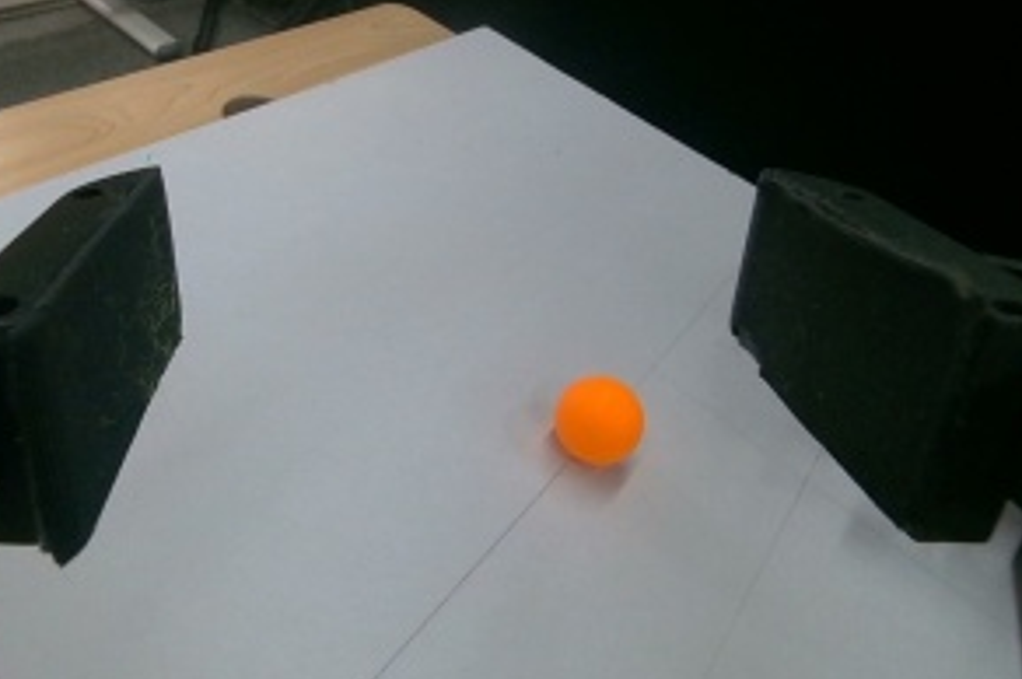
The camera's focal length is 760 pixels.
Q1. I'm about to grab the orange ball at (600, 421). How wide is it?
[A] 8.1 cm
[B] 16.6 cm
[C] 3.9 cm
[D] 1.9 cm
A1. [C]

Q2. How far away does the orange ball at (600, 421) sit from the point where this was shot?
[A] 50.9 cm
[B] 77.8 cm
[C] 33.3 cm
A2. [C]

